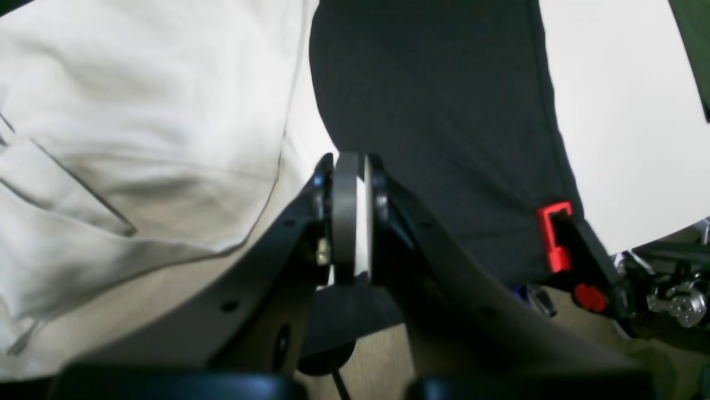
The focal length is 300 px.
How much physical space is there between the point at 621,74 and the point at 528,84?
124mm

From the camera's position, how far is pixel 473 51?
24.6 cm

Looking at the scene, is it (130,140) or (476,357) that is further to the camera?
(130,140)

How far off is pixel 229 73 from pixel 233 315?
0.173 m

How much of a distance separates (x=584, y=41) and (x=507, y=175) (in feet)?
0.532

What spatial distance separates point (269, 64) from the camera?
194mm

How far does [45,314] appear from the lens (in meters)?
0.152

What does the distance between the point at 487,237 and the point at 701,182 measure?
0.979 ft

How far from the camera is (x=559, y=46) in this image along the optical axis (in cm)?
27.5

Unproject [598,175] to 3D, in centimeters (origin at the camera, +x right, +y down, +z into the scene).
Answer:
(22.8, -2.4, 28.4)

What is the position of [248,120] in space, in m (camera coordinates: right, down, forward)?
(-0.066, -0.049, 0.187)

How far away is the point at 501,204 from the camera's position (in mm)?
248

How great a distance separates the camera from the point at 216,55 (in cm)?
18.5

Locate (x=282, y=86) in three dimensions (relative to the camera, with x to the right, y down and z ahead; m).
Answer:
(-0.047, -0.073, 0.195)

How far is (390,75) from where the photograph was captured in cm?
22.3

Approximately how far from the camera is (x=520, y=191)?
0.832 feet

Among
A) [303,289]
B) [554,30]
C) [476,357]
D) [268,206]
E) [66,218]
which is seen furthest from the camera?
[554,30]

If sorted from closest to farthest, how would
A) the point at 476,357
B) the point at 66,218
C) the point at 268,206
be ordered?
the point at 476,357
the point at 66,218
the point at 268,206

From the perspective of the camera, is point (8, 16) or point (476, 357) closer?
point (476, 357)

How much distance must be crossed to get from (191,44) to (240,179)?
0.086m

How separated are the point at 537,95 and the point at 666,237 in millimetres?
216

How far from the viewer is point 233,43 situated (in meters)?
0.189

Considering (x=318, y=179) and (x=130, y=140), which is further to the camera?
(x=130, y=140)
